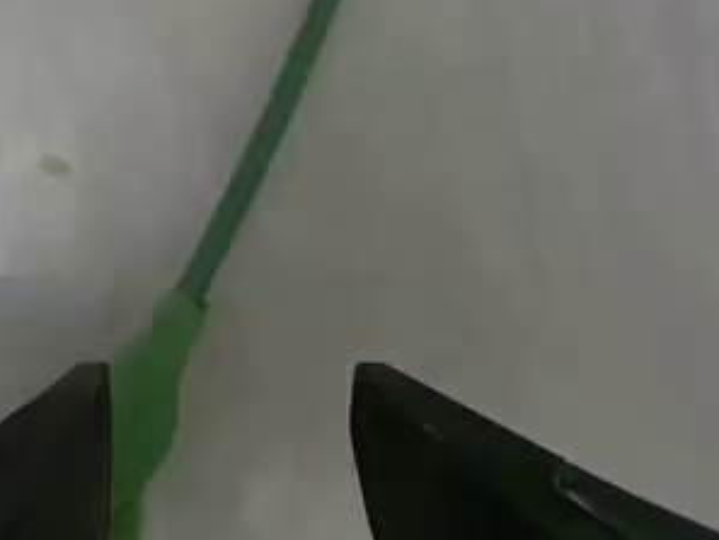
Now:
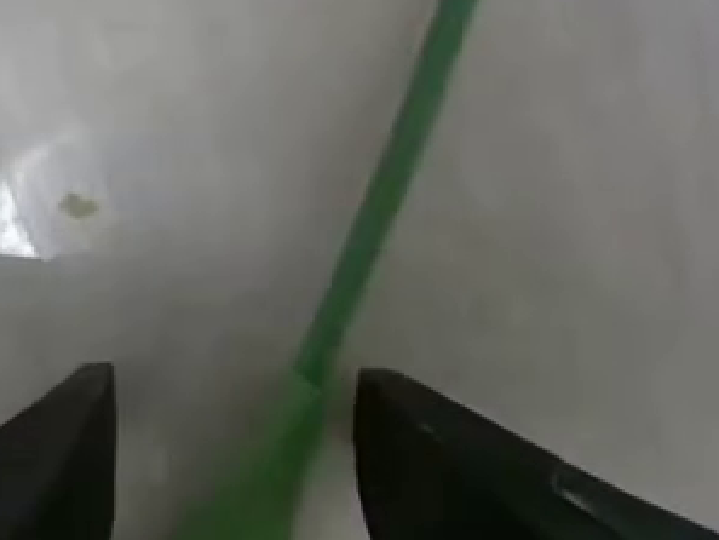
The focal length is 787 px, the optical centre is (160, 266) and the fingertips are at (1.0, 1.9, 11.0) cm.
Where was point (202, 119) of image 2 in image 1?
[142, 127]
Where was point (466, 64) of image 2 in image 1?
[344, 51]
